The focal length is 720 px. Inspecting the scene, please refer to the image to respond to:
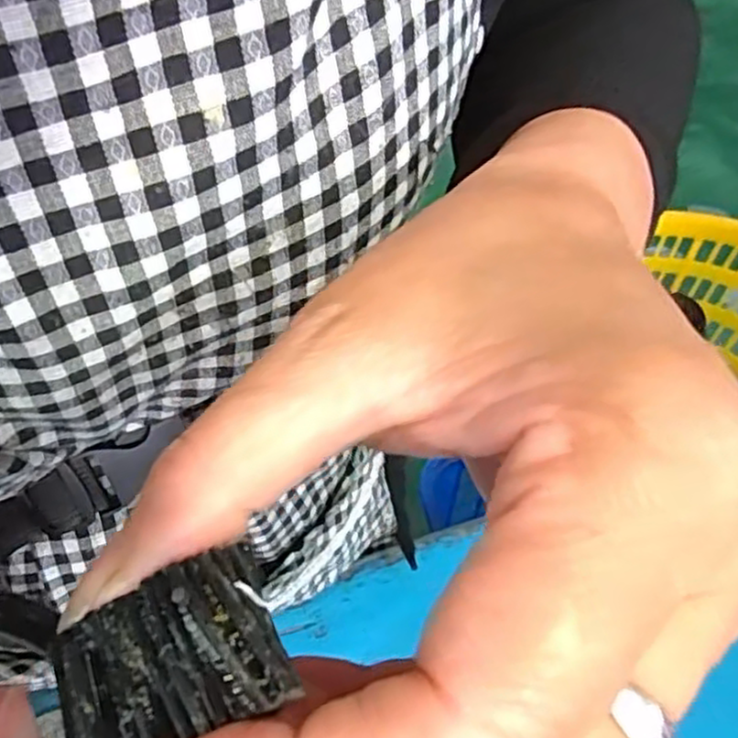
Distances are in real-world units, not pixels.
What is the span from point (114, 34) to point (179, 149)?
2.3 centimetres

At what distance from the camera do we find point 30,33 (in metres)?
0.106

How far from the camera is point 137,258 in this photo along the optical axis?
0.140 m

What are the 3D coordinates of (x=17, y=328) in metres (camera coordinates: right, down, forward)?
(-0.071, -0.008, 0.134)

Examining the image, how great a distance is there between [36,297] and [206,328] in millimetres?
46

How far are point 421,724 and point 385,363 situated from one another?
5.0cm

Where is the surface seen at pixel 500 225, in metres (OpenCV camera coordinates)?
(0.020, -0.024, 0.125)

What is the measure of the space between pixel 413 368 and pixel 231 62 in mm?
66

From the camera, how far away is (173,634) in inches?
3.53

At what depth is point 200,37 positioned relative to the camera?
0.403 ft

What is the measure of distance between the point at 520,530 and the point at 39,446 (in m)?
0.145

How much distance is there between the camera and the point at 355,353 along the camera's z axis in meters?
0.108

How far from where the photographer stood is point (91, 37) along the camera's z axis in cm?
11.2

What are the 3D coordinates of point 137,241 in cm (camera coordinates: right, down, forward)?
(-4.7, -2.6, 13.8)

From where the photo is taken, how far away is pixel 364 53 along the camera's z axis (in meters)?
0.150

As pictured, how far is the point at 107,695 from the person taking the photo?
0.088 meters

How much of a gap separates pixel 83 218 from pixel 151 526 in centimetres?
6.5

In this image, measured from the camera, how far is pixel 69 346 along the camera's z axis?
0.478 feet
